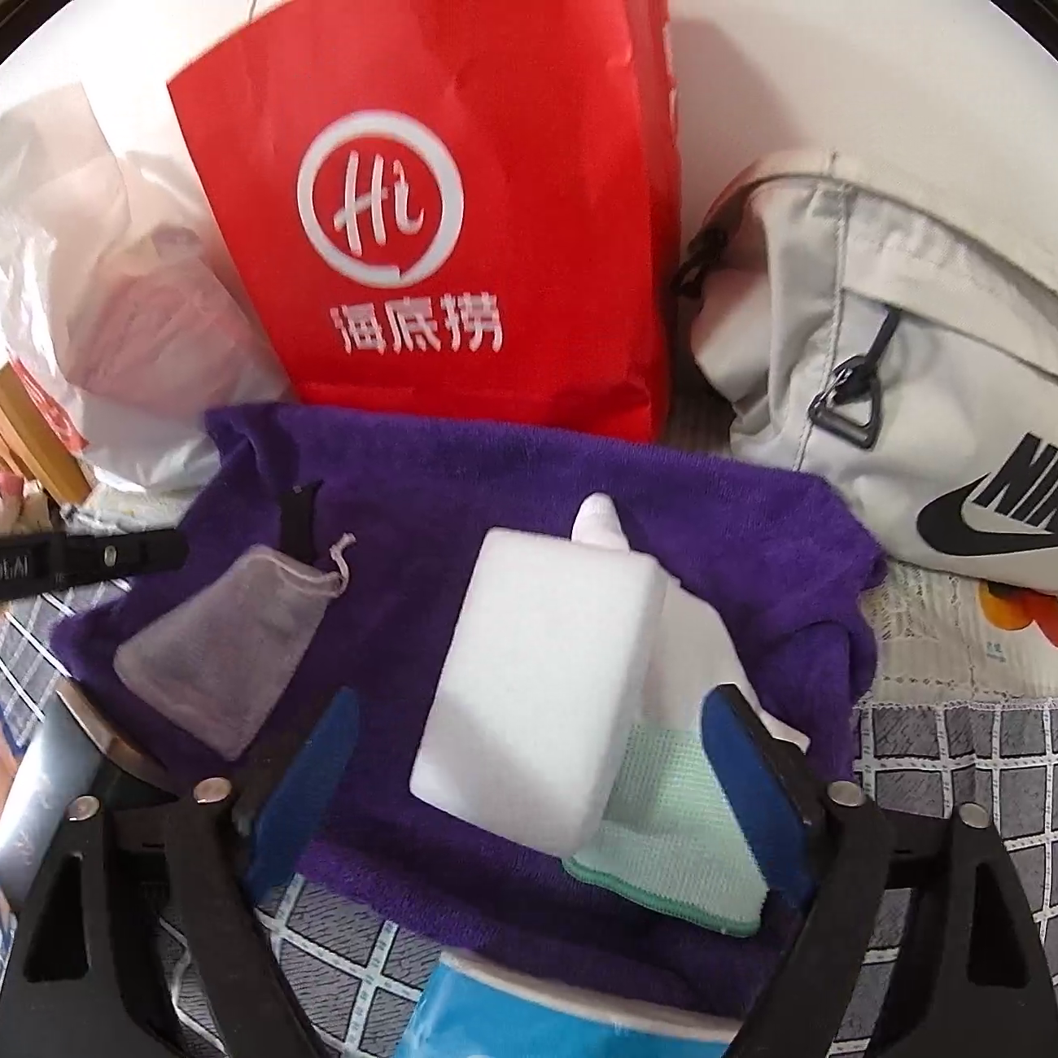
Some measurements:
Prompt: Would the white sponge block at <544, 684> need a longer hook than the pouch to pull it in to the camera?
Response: no

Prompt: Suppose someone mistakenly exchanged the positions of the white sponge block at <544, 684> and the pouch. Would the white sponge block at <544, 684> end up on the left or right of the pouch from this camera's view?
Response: left

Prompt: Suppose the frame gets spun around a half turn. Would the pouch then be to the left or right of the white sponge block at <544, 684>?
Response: right

